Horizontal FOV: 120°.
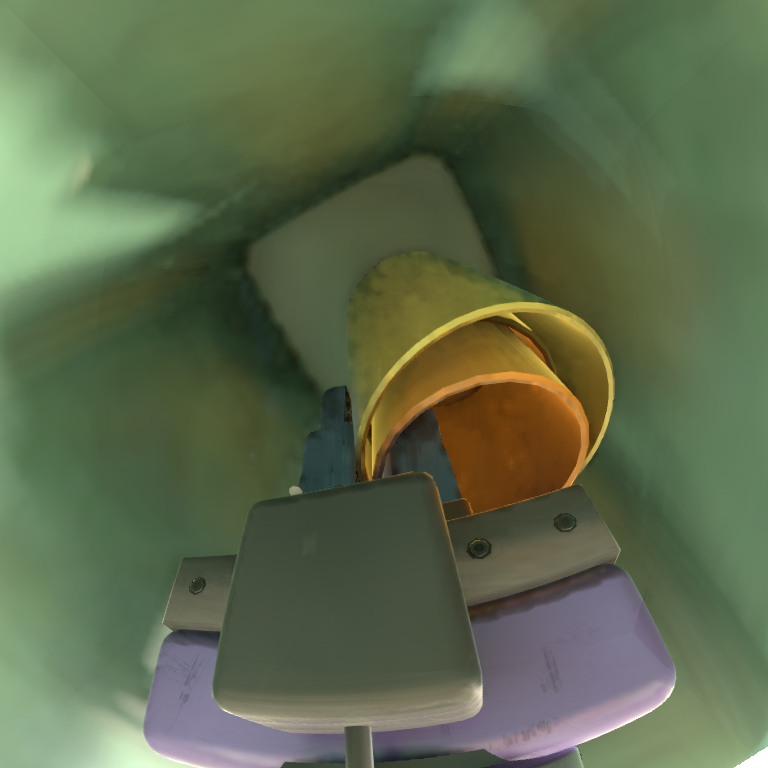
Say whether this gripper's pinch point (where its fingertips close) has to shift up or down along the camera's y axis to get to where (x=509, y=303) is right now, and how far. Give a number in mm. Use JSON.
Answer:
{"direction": "up", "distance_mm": 32}

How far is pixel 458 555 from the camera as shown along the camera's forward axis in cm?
6.3

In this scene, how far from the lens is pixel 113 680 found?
6.3 centimetres

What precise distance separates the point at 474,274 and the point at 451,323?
52mm

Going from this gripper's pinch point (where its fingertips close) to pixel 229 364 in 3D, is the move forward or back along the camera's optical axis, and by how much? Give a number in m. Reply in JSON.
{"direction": "forward", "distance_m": 0.042}

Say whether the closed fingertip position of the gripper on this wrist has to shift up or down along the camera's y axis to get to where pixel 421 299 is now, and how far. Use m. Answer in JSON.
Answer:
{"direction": "up", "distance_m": 0.039}

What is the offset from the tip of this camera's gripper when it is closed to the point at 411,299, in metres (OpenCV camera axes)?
(0.014, -0.040, -0.030)

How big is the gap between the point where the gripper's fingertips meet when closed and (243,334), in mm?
119

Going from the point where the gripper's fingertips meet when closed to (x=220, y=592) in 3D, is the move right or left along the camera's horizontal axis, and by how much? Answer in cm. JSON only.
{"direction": "left", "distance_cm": 3.0}

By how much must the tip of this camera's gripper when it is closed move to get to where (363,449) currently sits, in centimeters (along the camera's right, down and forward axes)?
(-0.2, 1.1, -4.5)

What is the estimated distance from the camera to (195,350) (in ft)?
0.57

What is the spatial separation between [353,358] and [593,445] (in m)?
0.11

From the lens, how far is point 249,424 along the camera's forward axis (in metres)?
0.20

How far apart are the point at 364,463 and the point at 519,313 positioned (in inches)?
4.30

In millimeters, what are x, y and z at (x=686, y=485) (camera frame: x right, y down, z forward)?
(134, 45, 120)

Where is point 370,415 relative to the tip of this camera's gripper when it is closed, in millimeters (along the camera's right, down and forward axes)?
(1, -1, -51)

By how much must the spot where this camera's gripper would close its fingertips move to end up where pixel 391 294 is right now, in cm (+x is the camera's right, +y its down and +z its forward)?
(0.8, -4.6, -1.0)

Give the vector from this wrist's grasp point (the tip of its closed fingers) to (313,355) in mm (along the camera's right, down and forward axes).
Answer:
(-52, -33, 133)

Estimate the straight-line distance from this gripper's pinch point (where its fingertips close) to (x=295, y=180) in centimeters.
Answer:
12.1

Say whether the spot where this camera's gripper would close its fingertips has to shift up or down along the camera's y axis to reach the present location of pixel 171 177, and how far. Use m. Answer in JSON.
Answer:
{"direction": "up", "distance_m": 0.071}
